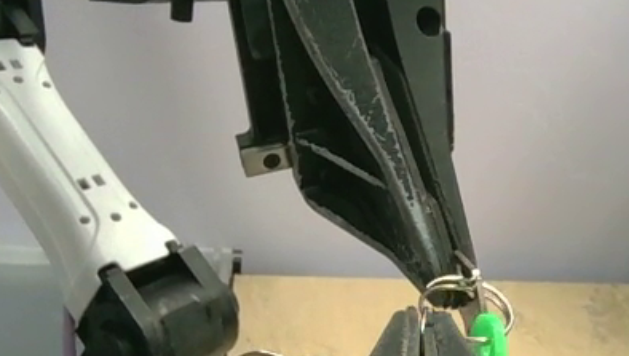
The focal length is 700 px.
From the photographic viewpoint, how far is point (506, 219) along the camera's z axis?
31.05 inches

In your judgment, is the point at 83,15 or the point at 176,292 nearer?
the point at 176,292

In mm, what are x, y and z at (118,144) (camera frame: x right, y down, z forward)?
(-192, -34, 740)

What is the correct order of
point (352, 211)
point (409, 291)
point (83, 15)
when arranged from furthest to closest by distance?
point (409, 291), point (83, 15), point (352, 211)

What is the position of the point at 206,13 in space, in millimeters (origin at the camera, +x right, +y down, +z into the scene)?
(-99, -157, 688)

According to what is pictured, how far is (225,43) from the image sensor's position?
0.700 metres

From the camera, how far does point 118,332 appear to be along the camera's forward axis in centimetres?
42.6

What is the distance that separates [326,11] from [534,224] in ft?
2.145

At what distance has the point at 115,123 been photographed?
73.2 centimetres

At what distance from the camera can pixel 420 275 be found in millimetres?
184

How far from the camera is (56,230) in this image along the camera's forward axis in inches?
18.12

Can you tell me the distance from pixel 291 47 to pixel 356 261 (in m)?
0.587

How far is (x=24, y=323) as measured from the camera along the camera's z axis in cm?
64.4

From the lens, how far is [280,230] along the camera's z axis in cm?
77.5

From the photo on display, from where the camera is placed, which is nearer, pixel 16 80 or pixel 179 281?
pixel 179 281

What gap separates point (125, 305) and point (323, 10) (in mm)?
274

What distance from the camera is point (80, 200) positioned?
1.510ft

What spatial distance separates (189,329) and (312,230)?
1.145 ft

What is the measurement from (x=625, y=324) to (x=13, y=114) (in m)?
0.600

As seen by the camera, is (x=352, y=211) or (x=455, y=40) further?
(x=455, y=40)

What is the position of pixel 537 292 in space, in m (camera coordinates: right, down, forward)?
(0.251, 0.130, 0.753)

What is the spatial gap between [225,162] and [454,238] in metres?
0.575

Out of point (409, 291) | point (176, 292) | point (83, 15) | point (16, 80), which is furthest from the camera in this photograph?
point (409, 291)
